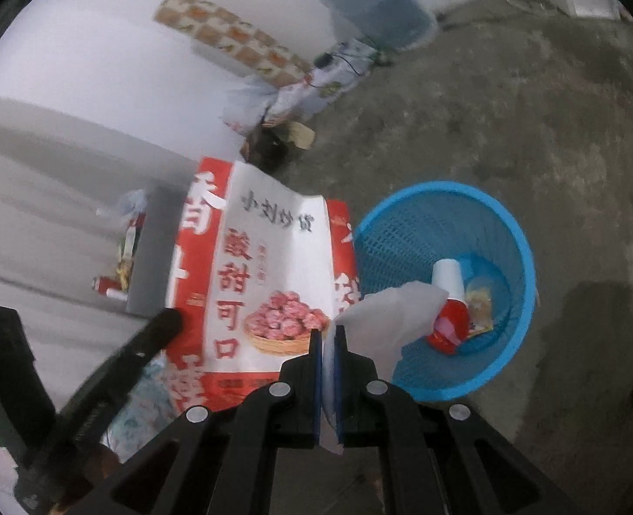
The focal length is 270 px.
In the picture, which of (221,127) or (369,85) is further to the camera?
(221,127)

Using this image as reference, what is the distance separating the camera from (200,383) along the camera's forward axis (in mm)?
151

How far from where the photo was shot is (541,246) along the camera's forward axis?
332mm

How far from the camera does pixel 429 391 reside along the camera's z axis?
234 mm

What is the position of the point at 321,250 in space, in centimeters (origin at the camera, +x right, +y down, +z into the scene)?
(0.5, -0.7, 25.3)

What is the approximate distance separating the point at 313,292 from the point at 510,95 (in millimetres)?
625

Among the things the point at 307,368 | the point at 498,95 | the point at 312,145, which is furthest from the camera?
the point at 312,145

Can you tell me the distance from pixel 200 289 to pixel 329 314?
3.98 inches

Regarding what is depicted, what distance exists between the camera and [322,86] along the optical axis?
0.81m

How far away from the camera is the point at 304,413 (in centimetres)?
7.7

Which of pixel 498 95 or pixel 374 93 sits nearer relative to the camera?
pixel 498 95

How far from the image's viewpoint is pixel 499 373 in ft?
1.11

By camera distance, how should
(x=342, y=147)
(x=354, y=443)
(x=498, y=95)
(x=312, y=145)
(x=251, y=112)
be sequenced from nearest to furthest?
(x=354, y=443), (x=498, y=95), (x=342, y=147), (x=312, y=145), (x=251, y=112)

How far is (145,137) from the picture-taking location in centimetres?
84.2

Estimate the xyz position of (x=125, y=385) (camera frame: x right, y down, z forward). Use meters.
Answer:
(-0.094, 0.060, 0.094)

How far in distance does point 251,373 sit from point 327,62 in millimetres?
1023

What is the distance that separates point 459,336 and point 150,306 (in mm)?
1049

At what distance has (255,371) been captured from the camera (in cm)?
16.5

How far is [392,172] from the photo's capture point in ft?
1.98

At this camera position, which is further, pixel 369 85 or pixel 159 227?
pixel 159 227

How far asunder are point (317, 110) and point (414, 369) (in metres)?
0.93

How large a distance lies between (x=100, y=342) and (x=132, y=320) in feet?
0.68

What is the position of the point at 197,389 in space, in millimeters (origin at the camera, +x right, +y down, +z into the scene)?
(-80, 86, 150)
